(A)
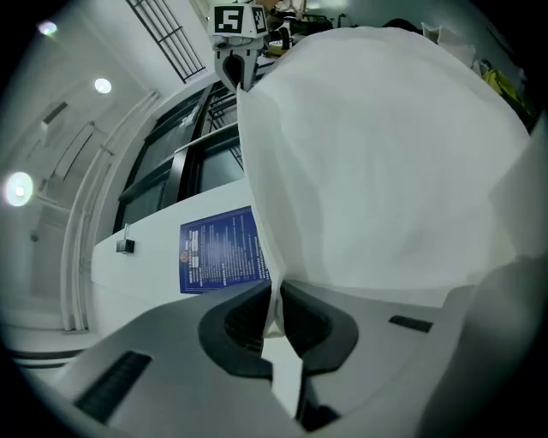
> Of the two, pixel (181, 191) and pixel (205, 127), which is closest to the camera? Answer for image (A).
pixel (181, 191)
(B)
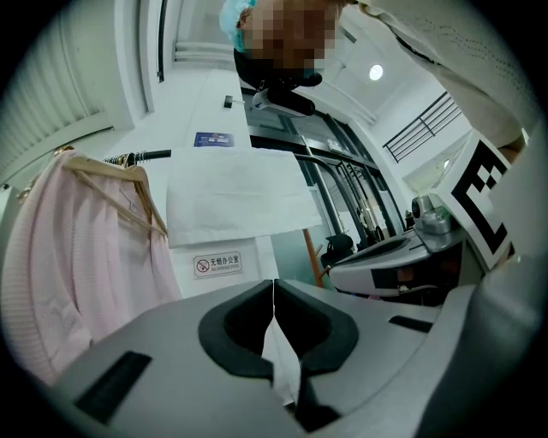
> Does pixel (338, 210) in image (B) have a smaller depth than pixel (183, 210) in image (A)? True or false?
false
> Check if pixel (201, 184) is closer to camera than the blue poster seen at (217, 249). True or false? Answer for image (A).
false
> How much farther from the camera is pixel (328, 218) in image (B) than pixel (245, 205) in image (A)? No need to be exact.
99 centimeters
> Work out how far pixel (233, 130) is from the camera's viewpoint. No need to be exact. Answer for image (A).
115 centimeters
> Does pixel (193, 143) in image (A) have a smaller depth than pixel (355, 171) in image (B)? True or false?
true
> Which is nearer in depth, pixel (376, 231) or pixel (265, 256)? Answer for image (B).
pixel (265, 256)
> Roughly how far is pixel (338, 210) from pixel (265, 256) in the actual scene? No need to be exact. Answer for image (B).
128 centimeters
